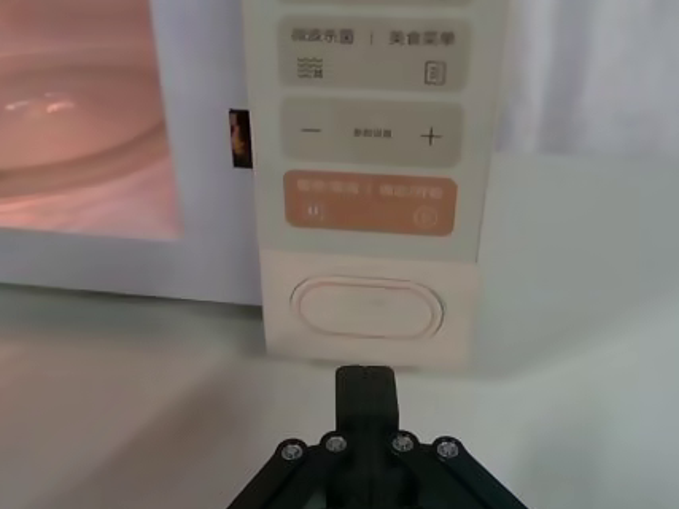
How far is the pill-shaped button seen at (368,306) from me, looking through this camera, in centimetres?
23.7

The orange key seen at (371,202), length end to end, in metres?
0.059

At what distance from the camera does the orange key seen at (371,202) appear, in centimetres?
21.6

